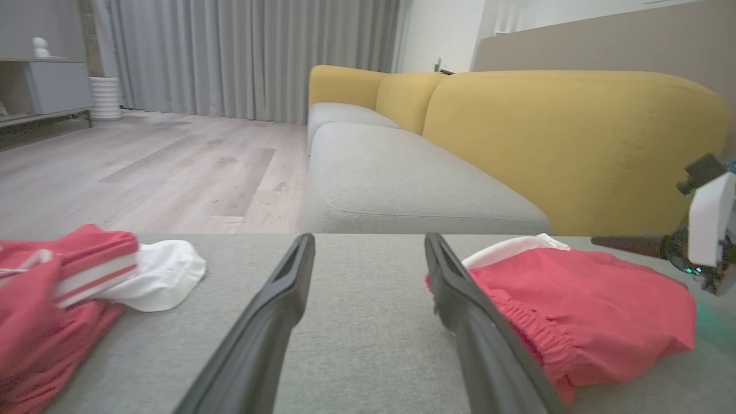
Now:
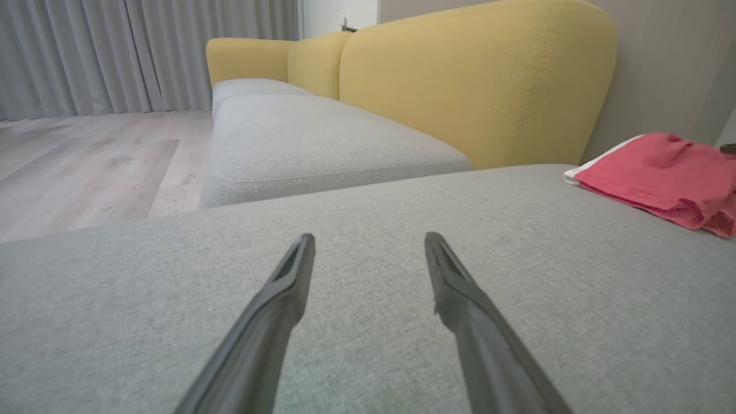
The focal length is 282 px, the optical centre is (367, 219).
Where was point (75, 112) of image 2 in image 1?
[195, 112]
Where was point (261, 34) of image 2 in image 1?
[358, 63]
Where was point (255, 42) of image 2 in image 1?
[352, 72]
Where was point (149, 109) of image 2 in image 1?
[253, 117]
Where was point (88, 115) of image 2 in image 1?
[205, 115]
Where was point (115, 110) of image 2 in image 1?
[226, 114]
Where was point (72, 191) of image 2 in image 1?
[189, 181]
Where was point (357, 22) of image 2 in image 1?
[451, 63]
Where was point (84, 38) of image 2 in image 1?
[215, 52]
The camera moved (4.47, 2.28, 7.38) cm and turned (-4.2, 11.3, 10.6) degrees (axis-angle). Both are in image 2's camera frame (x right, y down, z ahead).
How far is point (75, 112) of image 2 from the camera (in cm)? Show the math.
Match in image 1: (195, 112)
Lens distortion: too large to triangulate
Estimated depth ≈ 252.2 cm
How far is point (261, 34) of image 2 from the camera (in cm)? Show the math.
Match in image 1: (358, 63)
Lens distortion: small
Corrected for the turn = (358, 63) rotated by (4.2, -11.3, -10.6) degrees = (266, 38)
Parallax in x = 266 - 261 = 5 px, too small to triangulate
Estimated depth ≈ 293.5 cm
